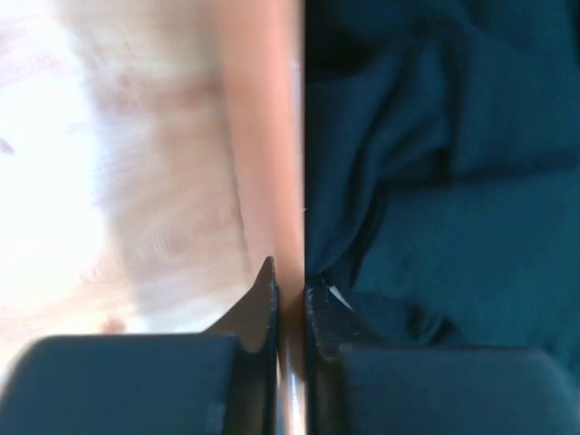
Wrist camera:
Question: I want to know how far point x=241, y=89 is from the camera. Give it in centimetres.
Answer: Somewhere near 23.9 cm.

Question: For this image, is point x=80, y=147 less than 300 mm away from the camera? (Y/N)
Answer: Y.

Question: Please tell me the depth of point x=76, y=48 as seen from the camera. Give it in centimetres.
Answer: 20.3 cm.

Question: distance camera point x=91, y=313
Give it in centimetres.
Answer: About 25.4 cm.

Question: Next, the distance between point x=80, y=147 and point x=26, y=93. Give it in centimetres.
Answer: Best guess: 3.8 cm.

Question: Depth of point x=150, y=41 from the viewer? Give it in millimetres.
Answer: 216 mm.

